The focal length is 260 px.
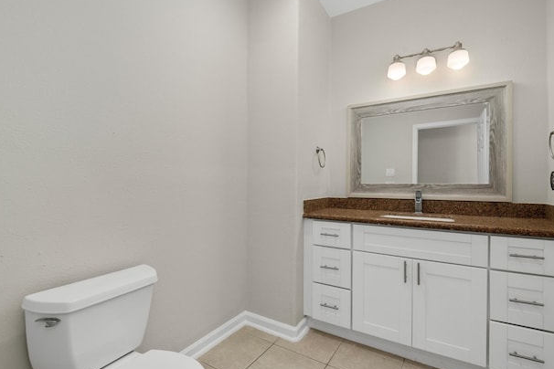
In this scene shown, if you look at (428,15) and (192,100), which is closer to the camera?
(192,100)

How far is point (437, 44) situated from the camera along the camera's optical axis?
6.48 ft

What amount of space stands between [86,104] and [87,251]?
2.12ft

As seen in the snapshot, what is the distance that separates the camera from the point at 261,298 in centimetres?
201

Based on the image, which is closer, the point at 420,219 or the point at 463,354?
the point at 463,354

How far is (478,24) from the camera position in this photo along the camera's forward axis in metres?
1.84

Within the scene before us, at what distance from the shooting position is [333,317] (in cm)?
183

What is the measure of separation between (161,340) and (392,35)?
2742mm

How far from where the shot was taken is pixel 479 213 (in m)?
1.83

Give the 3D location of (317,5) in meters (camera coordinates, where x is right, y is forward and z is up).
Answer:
(0.34, 2.16, 1.49)

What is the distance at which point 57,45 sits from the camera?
1.06 m

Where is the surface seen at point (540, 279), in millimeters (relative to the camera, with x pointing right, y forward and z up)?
(1294, 1262, -468)

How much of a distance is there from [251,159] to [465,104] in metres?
1.64

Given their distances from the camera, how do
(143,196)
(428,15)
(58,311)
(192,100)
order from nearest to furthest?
(58,311), (143,196), (192,100), (428,15)

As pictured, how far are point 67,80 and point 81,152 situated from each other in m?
0.30

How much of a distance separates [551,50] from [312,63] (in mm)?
1523

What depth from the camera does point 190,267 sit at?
1.63m

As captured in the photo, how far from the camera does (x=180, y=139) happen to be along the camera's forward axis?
1560 millimetres

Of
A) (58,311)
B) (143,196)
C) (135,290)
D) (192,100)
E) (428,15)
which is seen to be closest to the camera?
(58,311)

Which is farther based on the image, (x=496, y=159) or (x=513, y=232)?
(x=496, y=159)

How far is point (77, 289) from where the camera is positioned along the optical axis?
1024 millimetres

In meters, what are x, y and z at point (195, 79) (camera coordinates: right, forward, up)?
(-0.52, 1.65, 0.66)

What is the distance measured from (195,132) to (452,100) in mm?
1879
